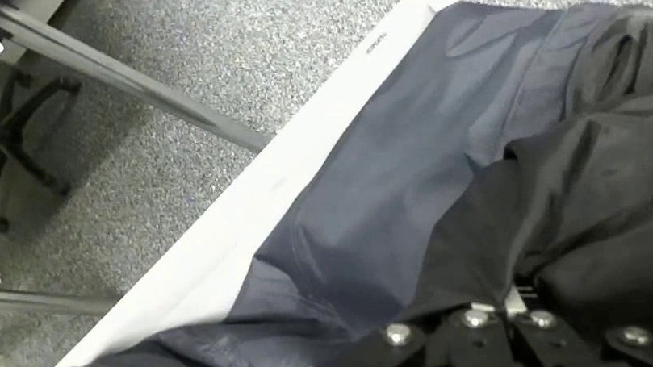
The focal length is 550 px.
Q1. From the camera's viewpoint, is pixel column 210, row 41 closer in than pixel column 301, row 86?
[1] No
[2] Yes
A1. [1] No

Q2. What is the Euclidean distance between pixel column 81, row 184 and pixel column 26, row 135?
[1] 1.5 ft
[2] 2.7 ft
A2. [1] 1.5 ft

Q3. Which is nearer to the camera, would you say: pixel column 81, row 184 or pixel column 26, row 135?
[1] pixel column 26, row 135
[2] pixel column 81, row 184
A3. [2] pixel column 81, row 184

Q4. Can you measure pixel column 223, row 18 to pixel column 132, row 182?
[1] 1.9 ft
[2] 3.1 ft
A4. [1] 1.9 ft

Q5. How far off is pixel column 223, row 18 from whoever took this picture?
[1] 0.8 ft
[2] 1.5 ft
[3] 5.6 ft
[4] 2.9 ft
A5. [3] 5.6 ft

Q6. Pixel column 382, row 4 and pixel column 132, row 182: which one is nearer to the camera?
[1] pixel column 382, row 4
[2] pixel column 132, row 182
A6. [1] pixel column 382, row 4

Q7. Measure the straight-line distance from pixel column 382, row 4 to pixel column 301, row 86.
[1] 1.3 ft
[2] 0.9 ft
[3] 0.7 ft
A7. [2] 0.9 ft

